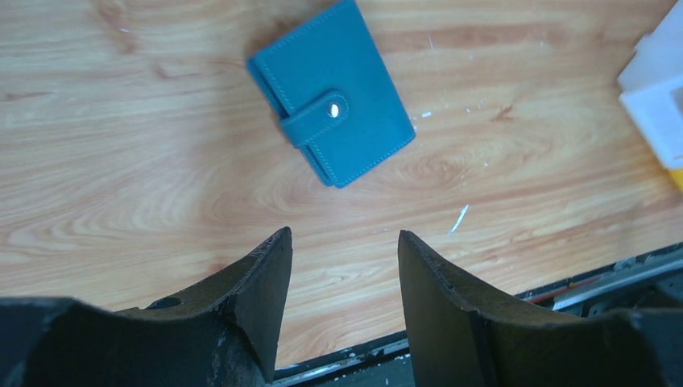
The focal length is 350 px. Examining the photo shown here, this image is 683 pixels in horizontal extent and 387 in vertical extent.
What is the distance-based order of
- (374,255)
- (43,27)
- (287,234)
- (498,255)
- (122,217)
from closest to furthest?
(287,234) → (43,27) → (122,217) → (374,255) → (498,255)

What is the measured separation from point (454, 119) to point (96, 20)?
0.245m

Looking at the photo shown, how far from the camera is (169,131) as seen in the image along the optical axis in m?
0.218

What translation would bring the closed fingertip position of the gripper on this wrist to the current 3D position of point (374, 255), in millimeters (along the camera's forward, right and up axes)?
(153, 24, -33)

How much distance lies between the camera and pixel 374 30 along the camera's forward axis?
237 mm

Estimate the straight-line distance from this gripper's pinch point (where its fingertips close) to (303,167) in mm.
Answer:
116

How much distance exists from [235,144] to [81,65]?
0.092m

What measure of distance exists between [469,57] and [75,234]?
302 millimetres

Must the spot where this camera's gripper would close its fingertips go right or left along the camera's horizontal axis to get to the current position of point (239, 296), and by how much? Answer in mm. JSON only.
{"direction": "left", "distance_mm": 23}

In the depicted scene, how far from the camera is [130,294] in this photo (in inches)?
9.69

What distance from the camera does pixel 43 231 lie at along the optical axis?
21.5 centimetres

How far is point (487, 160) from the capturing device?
1.005 feet

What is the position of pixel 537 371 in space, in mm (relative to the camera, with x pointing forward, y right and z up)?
(49, 27, -25)

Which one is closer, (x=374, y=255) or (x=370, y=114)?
(x=370, y=114)

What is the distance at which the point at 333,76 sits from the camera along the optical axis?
8.64 inches

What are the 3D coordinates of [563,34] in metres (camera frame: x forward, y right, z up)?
(0.286, 0.179, 0.135)

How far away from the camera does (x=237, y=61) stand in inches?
8.53

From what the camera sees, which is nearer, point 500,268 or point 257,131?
point 257,131

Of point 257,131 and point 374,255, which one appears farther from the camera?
point 374,255

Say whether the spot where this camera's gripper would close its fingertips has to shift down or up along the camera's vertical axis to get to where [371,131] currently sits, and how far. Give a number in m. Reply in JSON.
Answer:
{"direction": "up", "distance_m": 0.063}

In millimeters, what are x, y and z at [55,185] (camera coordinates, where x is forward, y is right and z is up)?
(208, -177, 7)

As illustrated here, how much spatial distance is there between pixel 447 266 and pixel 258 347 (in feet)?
0.189

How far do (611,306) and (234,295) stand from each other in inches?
21.14

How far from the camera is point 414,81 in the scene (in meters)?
0.259

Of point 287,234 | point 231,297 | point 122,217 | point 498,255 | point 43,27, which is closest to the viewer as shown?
point 231,297

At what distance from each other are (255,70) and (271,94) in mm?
17

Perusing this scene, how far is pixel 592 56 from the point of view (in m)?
0.304
